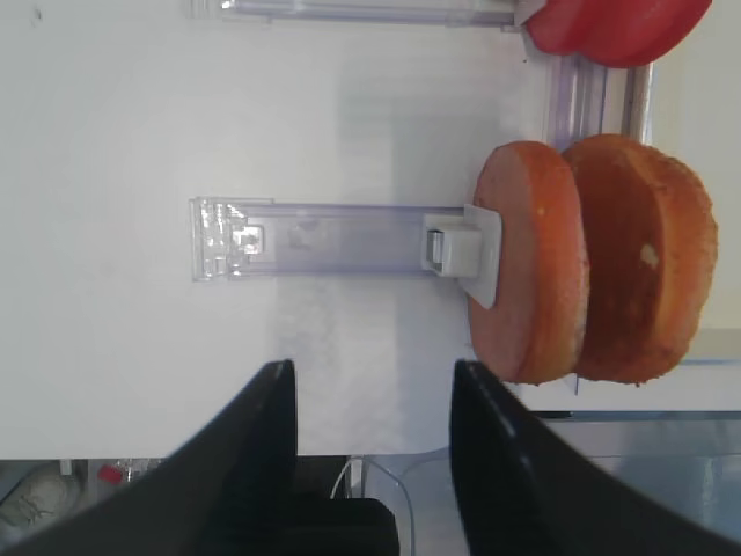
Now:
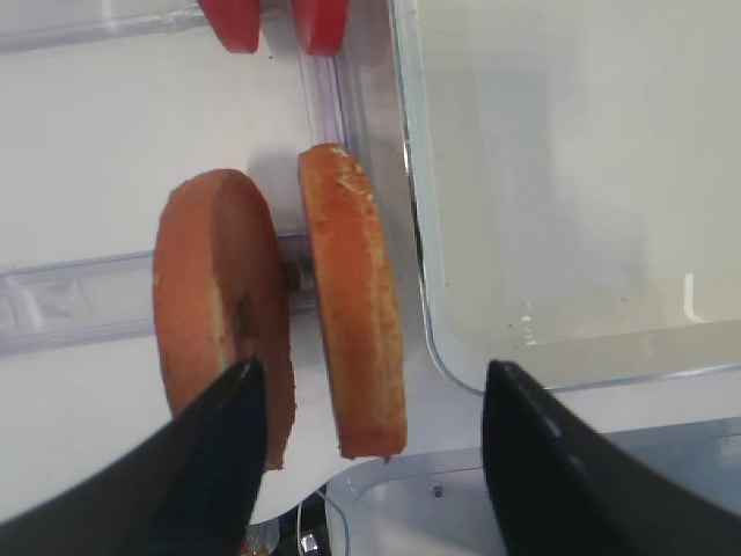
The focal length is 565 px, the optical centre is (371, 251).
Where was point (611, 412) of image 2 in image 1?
[727, 394]
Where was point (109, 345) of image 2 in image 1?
[337, 280]
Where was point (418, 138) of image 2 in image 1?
hidden
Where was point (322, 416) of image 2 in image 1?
hidden
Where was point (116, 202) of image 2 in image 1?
[373, 159]
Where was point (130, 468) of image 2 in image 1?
on the gripper
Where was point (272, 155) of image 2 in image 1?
[508, 140]
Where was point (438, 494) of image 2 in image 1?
hidden
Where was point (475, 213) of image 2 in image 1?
hidden
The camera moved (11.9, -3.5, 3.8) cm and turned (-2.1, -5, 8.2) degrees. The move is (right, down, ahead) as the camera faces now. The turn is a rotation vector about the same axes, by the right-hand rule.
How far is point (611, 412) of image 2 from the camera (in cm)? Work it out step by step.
Same point in image 1: (727, 394)
Lens distortion: small
Without the rotation = (727, 394) rotated by (2.1, 5, -8.2) degrees = (814, 322)
Parallax in x = 814 − 611 = 203 px
Pixels from centre = 814 − 371 = 443 px
Depth = (focal length × move right − pixels from centre × move ahead) ÷ parallax = (565 × 11.9 − 443 × 3.8) ÷ 203 = (6723.5 − 1683.4) ÷ 203 = 5040.1 ÷ 203 = 24.8 cm
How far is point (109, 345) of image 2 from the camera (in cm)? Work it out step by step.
Same point in image 1: (337, 280)
Lens distortion: small
Without the rotation = (337, 280) rotated by (2.1, 5, -8.2) degrees = (389, 260)
Parallax in x = 389 − 109 = 280 px
Pixels from centre = 389 − 371 = 18 px
Depth = (focal length × move right − pixels from centre × move ahead) ÷ parallax = (565 × 11.9 − 18 × 3.8) ÷ 280 = (6723.5 − 68.4) ÷ 280 = 6655.1 ÷ 280 = 23.8 cm
